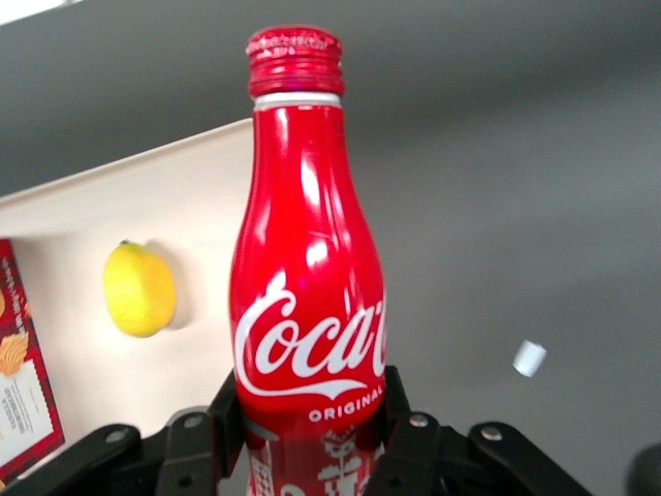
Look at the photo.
Point to the bottle, then give the depth in cm. -> 308,280, 10.2 cm
Give a pixel on the cream-beige tray, and its distance along the optical axis in cm. -> 115,217, 37.9 cm
For this image, determine the depth of the spot at pixel 595,37. -> 35.0 cm.
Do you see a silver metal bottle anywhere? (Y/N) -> N.
